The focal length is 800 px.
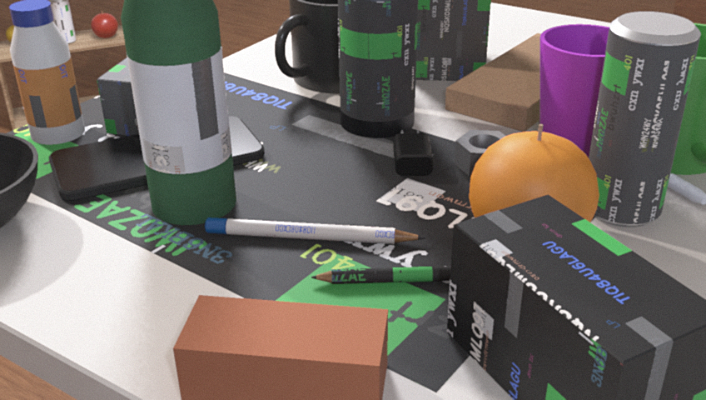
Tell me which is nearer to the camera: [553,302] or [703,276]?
[553,302]

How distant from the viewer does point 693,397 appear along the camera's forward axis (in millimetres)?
365

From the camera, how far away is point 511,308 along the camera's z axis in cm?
38.4

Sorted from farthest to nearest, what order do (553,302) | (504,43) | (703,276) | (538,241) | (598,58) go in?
(504,43) → (598,58) → (703,276) → (538,241) → (553,302)

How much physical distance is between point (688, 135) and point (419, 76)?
10.40 inches

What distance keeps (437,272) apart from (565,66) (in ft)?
0.595

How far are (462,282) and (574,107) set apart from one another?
0.211 meters

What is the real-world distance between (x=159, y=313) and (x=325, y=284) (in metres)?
0.100

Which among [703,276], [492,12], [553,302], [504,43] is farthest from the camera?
[492,12]

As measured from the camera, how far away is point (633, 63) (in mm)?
483

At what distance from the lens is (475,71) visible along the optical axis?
0.727 metres

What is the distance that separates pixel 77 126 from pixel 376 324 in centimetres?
37.8

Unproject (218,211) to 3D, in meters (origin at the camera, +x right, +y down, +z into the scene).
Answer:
(-0.093, 0.008, 0.553)

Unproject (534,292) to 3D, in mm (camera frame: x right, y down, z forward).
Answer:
(82, 42, 364)

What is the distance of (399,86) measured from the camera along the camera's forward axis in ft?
2.105

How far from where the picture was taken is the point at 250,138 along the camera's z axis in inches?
25.34

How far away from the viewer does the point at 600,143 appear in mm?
523

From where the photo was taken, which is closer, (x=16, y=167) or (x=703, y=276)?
(x=703, y=276)

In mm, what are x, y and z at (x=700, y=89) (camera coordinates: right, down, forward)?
(246, -78, 567)

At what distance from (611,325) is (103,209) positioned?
14.49 inches

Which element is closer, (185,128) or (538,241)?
(538,241)

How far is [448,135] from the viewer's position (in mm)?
664

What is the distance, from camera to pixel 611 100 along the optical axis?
0.504m
